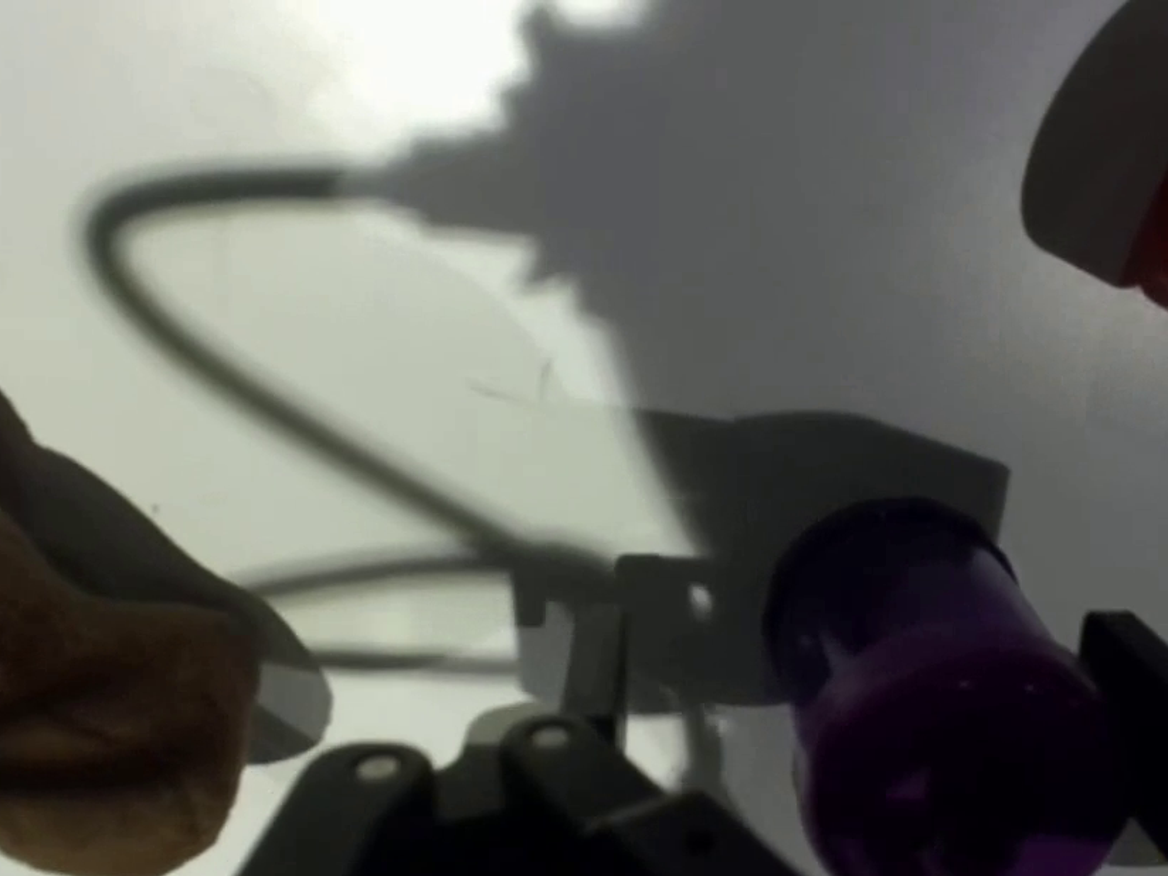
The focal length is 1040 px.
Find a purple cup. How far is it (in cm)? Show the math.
Position in the image: (958, 763)
Endpoints: (798, 732), (1081, 670)
Apparent span = √((1081 − 798)² + (732 − 670)²) = 290 px
True span ≈ 3.9 cm
Depth = focal length × true span / apparent span = 1040 × 3.9 / 290 = 14.0 cm
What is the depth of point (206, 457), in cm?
18.1
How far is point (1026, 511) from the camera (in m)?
0.188
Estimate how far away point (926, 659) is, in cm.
14.0
